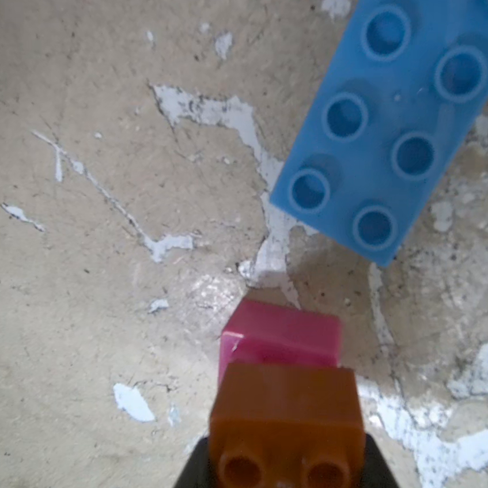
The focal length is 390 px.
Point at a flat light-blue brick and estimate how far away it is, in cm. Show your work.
Pixel: (415, 84)
Edge pixels: (339, 43), (477, 116)
Size in pixels = sqrt((477 - 339)**2 + (116 - 43)**2) = 156 px
Real size ~ 3.1 cm
Depth = focal length * real size / size in pixels = 390 * 3.1 / 156 = 7.8 cm
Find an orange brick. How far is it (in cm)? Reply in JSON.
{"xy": [287, 431], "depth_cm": 7.8}
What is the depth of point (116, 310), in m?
0.132
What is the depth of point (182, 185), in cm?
11.6
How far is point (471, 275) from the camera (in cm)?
10.6
